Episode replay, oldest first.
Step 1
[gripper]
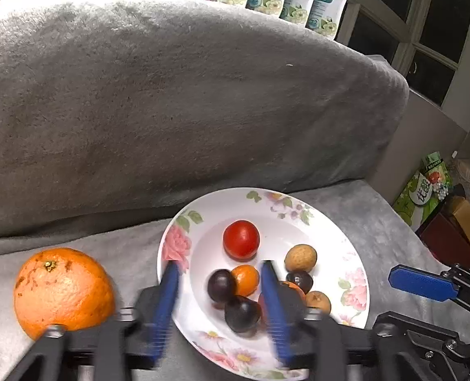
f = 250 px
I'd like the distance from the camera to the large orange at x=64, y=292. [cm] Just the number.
11
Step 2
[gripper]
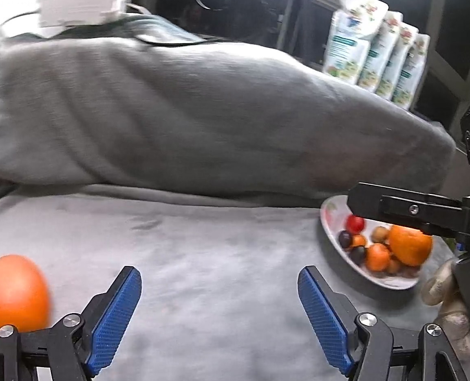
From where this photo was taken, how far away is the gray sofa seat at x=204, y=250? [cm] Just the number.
26
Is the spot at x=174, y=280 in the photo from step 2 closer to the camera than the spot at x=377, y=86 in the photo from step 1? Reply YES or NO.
YES
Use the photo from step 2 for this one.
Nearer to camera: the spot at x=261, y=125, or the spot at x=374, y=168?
spot at x=261, y=125
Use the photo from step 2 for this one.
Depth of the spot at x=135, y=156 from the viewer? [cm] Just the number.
28
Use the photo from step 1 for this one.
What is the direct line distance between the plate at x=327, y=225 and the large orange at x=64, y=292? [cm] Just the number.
23
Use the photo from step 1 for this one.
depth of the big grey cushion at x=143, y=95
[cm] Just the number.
14
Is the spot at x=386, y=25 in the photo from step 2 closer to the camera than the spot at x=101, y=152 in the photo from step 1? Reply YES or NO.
NO
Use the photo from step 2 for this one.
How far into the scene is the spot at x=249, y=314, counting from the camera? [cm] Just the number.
21
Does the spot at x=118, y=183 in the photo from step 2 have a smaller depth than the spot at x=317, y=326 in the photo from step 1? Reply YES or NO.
NO
